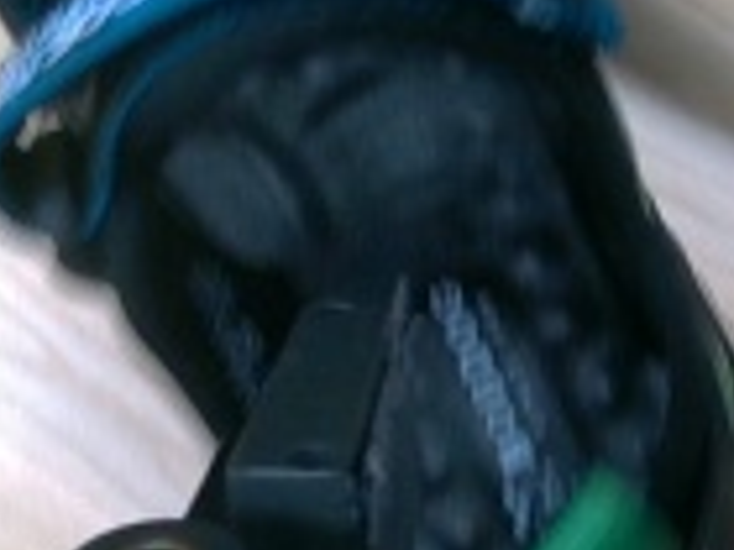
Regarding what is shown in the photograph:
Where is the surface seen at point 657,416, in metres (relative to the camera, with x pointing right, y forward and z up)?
(0.039, 0.148, -0.019)

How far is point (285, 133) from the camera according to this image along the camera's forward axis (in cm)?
15.4

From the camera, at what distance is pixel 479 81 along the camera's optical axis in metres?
0.154

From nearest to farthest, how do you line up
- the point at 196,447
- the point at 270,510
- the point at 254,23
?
the point at 270,510 < the point at 254,23 < the point at 196,447

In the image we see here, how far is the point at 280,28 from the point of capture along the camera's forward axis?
15.5 cm

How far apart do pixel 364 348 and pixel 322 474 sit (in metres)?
0.019

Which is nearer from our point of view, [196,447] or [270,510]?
[270,510]

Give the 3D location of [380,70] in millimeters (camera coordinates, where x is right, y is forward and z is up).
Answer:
(2, 153, 27)

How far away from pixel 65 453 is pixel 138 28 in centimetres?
8.3

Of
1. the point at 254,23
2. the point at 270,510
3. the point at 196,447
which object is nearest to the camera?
the point at 270,510

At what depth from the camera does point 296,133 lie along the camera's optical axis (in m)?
0.153

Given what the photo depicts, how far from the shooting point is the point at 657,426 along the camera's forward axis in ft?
0.485

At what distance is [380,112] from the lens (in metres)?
0.152

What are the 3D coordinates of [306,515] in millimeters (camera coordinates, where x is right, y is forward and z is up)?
(-4, 72, -15)

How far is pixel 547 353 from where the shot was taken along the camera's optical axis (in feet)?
0.486

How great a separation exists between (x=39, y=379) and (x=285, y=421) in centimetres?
13.9

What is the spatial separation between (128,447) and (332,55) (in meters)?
0.086

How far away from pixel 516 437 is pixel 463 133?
4.1cm

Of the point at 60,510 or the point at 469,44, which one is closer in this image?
the point at 469,44

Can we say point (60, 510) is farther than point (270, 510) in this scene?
Yes

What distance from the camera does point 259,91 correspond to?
6.09 inches

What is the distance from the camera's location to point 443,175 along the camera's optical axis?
0.150m

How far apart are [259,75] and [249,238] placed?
0.022 metres
